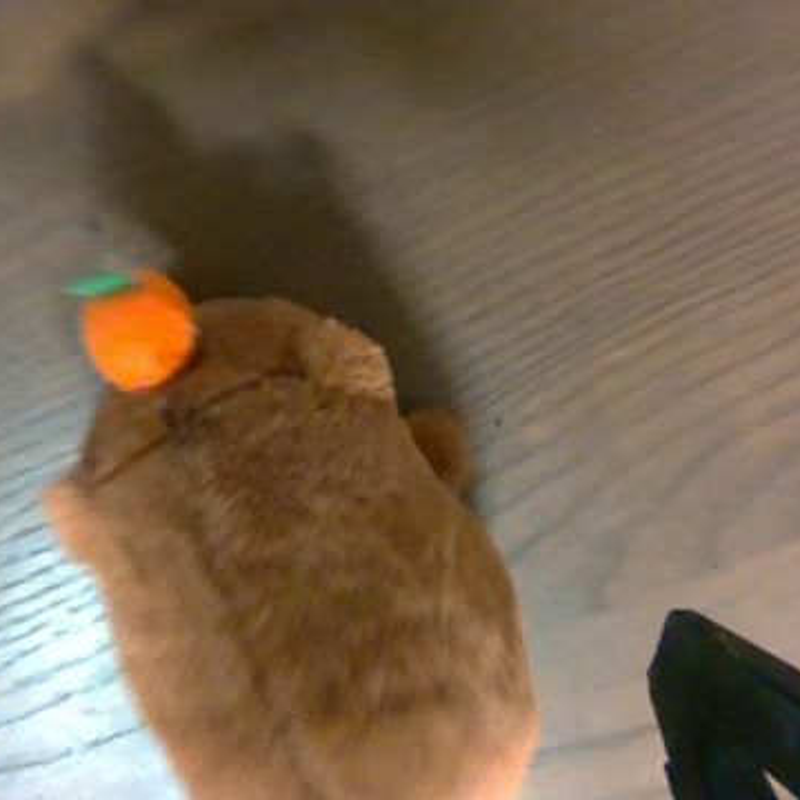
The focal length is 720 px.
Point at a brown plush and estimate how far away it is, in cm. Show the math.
Pixel: (267, 523)
Endpoints: (121, 660), (461, 501)
Size in pixels = √((461 − 121)² + (660 − 501)²) = 375 px
Actual size ≈ 6.9 cm
Depth = focal length × actual size / size in pixels = 720 × 6.9 / 375 = 13.2 cm
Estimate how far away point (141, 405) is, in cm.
13.1
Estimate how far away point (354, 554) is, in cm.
12.3
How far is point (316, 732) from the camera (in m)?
0.115
